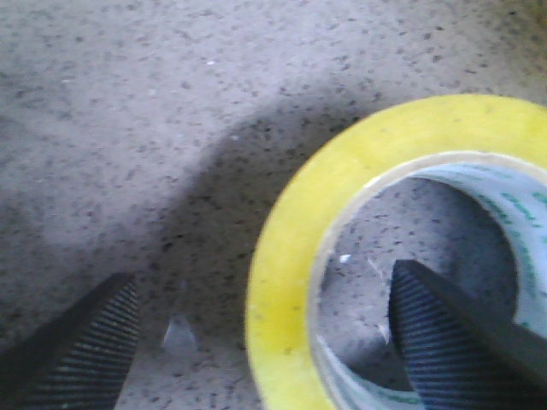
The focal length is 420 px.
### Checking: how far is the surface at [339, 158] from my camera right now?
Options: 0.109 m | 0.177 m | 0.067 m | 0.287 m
0.109 m

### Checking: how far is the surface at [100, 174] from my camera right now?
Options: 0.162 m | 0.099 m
0.162 m

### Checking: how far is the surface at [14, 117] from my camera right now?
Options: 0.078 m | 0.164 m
0.164 m

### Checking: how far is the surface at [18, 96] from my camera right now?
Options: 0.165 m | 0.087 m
0.165 m

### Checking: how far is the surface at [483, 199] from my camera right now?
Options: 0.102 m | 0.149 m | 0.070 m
0.149 m

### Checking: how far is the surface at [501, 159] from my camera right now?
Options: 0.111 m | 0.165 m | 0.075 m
0.111 m

